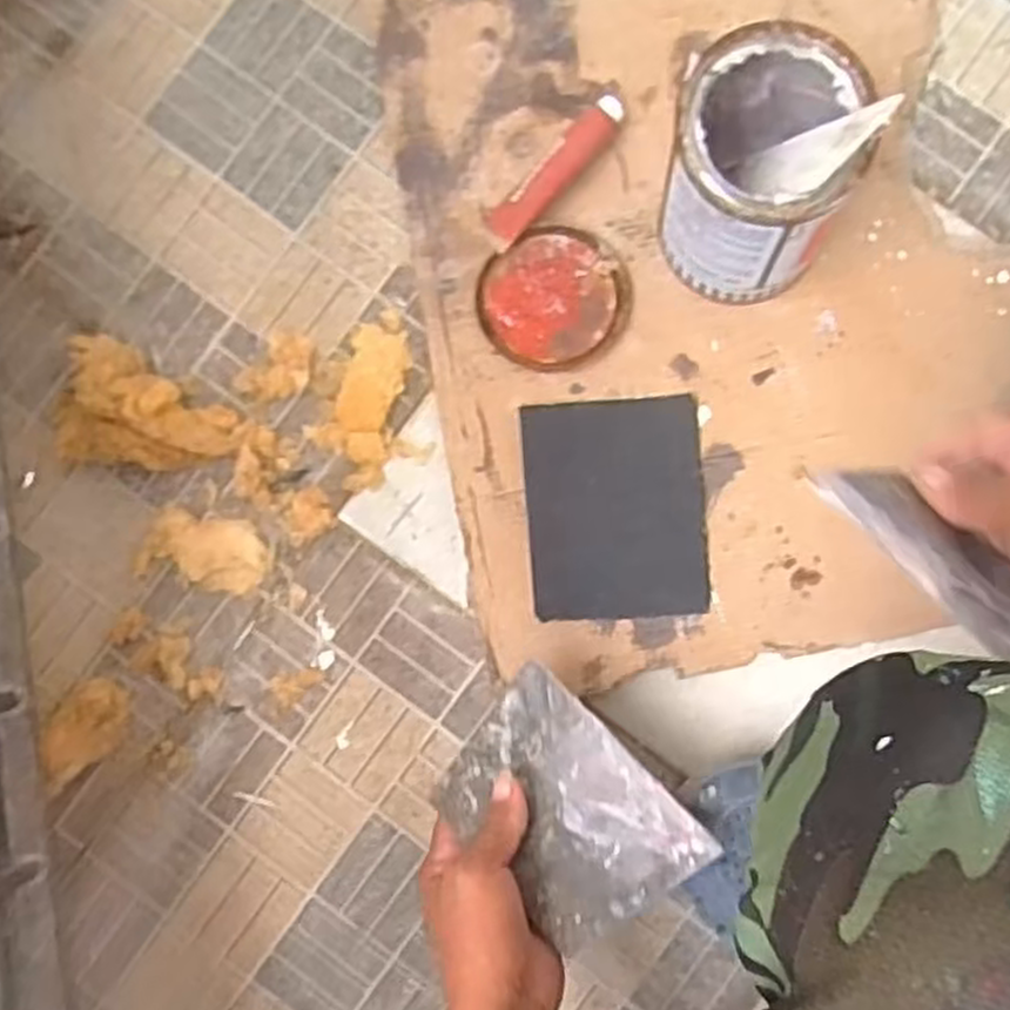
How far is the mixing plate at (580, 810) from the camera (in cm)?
51.2
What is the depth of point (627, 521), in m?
0.577
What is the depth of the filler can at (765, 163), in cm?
53.5
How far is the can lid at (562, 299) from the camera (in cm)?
59.7
